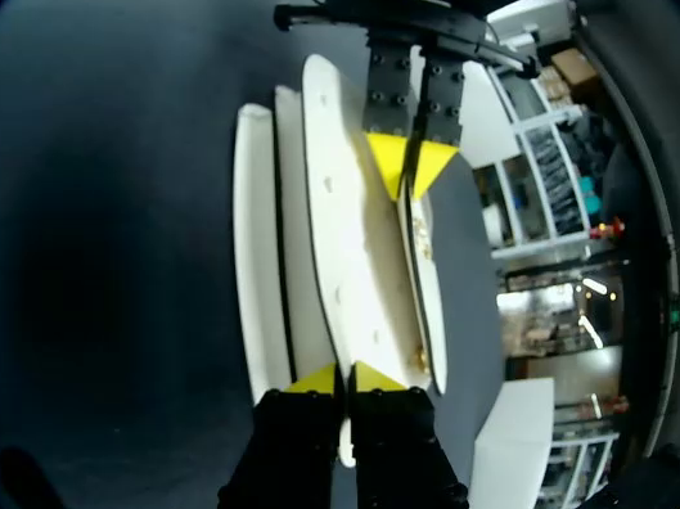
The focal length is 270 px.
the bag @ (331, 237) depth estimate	11.5cm
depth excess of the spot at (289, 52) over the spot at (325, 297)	9.0cm
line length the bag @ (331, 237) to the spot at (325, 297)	2.6cm
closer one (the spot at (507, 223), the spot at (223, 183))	the spot at (223, 183)
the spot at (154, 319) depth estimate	9.6cm
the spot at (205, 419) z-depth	9.9cm
